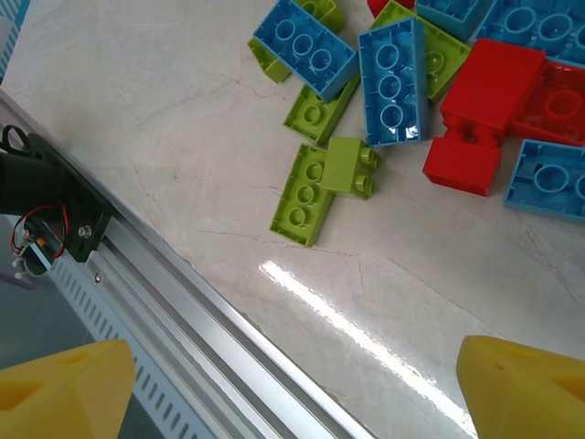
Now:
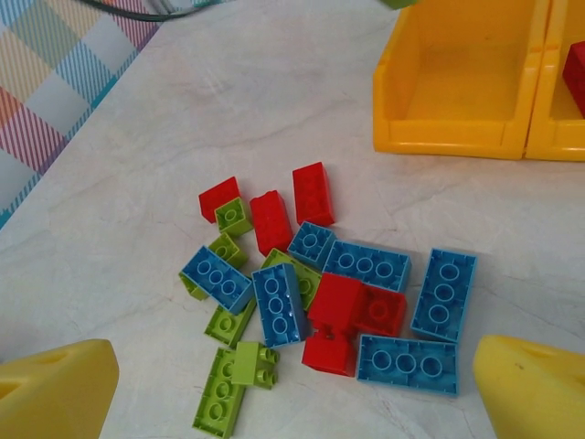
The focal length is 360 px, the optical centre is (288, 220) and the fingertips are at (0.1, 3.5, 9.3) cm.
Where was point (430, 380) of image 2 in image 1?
out of view
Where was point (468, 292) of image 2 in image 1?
out of view
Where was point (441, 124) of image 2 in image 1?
out of view
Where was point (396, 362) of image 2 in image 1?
[576, 184]
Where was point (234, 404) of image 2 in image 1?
[320, 211]
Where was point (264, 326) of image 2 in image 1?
[368, 116]
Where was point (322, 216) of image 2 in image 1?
out of view
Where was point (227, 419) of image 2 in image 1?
[310, 226]
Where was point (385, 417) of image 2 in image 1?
[525, 250]
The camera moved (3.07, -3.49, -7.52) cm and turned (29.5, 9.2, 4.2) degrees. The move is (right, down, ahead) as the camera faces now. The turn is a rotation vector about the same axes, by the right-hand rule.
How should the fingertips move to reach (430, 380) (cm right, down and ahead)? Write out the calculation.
In image 1: out of view, so can't triangulate
Depth ~ 23.0 cm
Right of the camera = (x - centre x) * depth / focal length = (430 - 288) * 23.0 / 360 = 9.1 cm
Down from the camera = (y - centre y) * depth / focal length = (380 - 220) * 23.0 / 360 = 10.2 cm
From the fingertips = (right, down, depth) - fingertips = (9.1, 10.2, 23.0) - (0.1, 3.5, 9.3) = (9.0, 6.7, 13.7) cm
Between the fingers? no
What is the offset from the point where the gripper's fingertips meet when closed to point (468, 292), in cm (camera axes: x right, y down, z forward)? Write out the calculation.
In image 1: out of view, so can't triangulate
Depth ~ 24.4 cm
Right of the camera = (x - centre x) * depth / focal length = (468 - 288) * 24.4 / 360 = 12.2 cm
Down from the camera = (y - centre y) * depth / focal length = (292 - 220) * 24.4 / 360 = 4.9 cm
From the fingertips = (right, down, depth) - fingertips = (12.2, 4.9, 24.4) - (0.1, 3.5, 9.3) = (12.1, 1.4, 15.1) cm
Between the fingers? no
